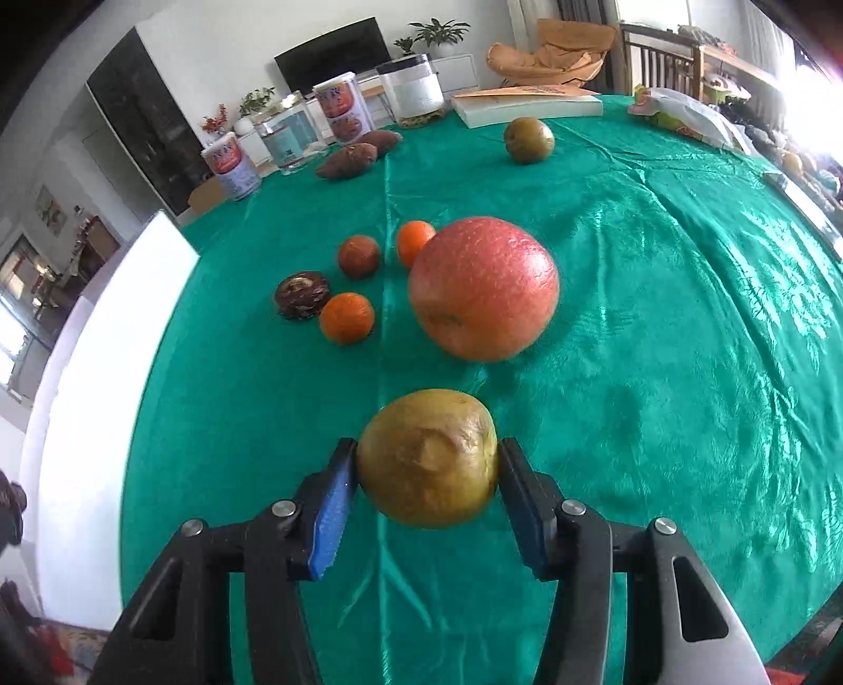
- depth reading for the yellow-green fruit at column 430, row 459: 9.1 centimeters
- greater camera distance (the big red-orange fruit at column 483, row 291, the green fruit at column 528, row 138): the green fruit
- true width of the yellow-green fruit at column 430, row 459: 4.7 centimeters
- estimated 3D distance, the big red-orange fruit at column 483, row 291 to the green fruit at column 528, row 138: 22.0 centimeters
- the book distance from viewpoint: 31.4 centimeters
